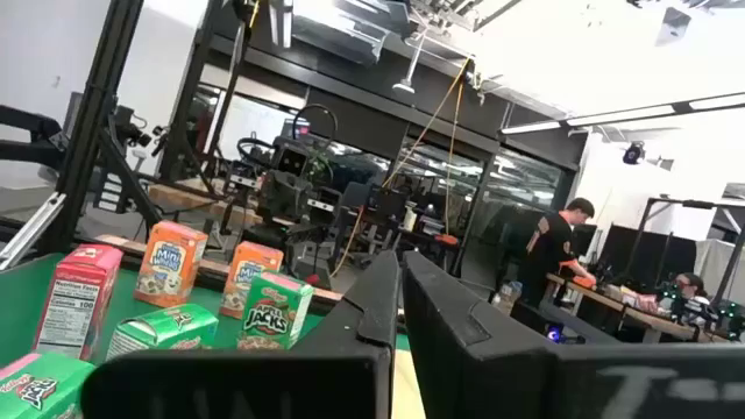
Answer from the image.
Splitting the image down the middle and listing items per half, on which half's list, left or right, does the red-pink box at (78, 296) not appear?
right
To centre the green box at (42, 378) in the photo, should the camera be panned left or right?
left
